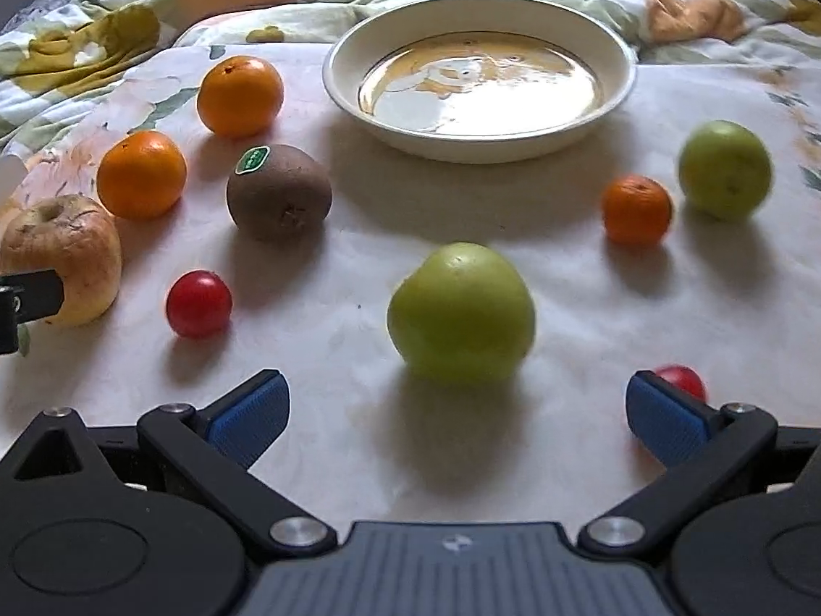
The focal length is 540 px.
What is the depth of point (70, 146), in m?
0.348
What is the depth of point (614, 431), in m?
0.196
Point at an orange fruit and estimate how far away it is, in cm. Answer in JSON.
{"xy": [143, 169], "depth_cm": 26.5}
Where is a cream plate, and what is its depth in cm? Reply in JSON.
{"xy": [457, 78], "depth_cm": 35.7}
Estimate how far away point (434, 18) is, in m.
0.391
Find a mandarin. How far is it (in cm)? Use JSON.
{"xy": [634, 205], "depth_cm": 24.3}
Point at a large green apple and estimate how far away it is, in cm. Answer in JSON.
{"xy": [461, 320], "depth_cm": 18.8}
